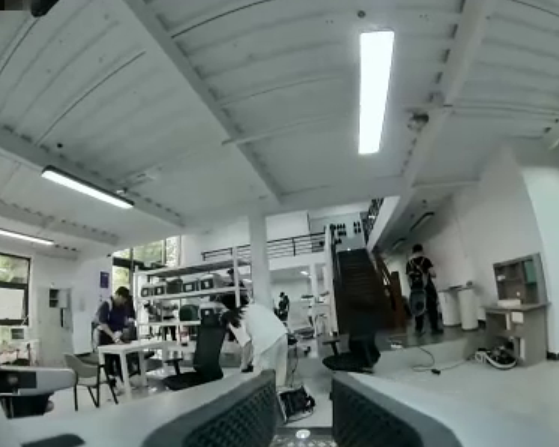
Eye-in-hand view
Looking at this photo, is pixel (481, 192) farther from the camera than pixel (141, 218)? no
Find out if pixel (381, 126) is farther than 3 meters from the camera no
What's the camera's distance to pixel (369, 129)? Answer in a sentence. I'd say 1.76 meters.
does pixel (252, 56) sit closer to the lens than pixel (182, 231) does yes
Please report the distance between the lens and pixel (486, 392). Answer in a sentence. It's roughly 1.26 meters from the lens.
